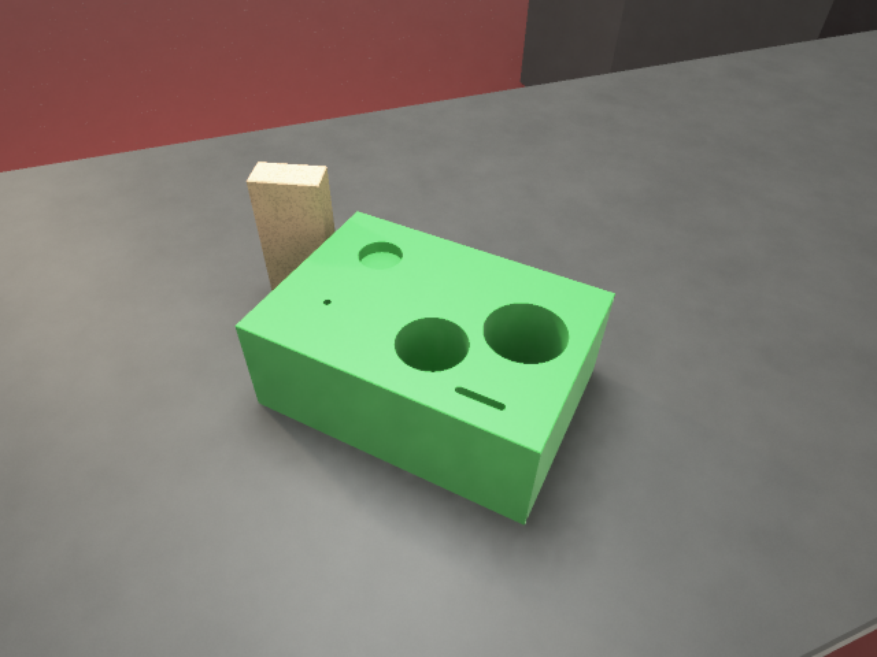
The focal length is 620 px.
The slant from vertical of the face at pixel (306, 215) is 0 deg.
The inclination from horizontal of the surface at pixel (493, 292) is 0 deg.
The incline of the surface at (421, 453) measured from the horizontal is 90 deg.
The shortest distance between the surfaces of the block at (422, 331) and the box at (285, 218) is 0.6 centimetres.
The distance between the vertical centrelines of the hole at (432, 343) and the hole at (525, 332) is 5.3 centimetres.
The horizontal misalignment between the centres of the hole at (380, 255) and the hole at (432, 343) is 8.3 centimetres.
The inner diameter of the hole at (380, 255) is 2.8 centimetres.
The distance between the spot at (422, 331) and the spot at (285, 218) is 12.5 centimetres.
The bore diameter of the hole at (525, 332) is 4.8 centimetres.
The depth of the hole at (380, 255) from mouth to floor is 0.9 centimetres.
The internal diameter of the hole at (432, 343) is 4.1 centimetres.
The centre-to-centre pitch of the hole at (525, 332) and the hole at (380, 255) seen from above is 10.8 centimetres.
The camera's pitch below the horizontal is 45 deg.
